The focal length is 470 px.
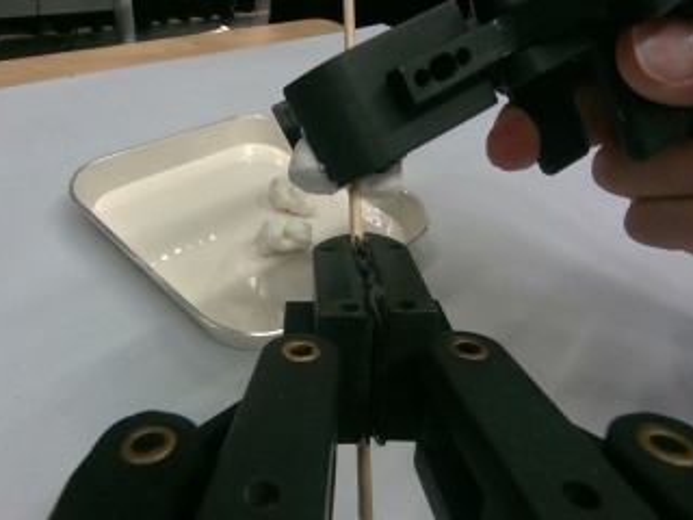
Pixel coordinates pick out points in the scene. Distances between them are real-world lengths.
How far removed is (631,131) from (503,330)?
0.439ft

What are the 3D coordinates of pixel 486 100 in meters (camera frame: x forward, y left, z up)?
(0.108, -0.031, 0.036)

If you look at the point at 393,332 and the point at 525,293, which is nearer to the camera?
the point at 393,332

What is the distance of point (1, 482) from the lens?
0.141 m

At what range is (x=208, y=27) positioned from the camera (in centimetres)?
216.1

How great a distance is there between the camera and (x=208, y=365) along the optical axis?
18.8 cm

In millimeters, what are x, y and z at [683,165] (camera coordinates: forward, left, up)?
(139, -95, 27)

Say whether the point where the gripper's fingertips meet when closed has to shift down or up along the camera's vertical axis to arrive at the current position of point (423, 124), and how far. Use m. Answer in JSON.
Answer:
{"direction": "up", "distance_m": 0.036}

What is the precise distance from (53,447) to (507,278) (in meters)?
0.230

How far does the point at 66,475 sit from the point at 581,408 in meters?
0.205

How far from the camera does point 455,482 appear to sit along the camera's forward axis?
0.225ft

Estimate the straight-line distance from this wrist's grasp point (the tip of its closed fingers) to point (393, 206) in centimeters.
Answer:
17.6

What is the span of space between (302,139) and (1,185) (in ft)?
0.737

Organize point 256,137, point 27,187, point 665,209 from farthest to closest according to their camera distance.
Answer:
point 256,137 → point 27,187 → point 665,209

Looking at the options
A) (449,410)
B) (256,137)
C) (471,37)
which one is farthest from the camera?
(256,137)

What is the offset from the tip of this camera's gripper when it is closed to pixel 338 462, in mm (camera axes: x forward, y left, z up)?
(57, 4, -66)

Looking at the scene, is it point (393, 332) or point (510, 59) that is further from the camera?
point (510, 59)

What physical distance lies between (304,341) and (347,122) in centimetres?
4.6

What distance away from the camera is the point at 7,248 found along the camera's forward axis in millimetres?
211

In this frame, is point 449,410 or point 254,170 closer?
point 449,410

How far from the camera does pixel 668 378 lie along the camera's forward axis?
0.238 meters

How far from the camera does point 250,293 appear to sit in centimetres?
22.0

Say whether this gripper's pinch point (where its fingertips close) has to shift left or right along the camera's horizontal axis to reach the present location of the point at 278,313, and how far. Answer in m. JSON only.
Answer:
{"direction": "left", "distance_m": 0.033}

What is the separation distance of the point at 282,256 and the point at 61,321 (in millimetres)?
106

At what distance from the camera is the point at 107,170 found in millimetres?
248

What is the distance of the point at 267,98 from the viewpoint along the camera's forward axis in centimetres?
38.1

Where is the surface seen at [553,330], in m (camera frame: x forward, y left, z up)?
(0.246, -0.104, -0.036)
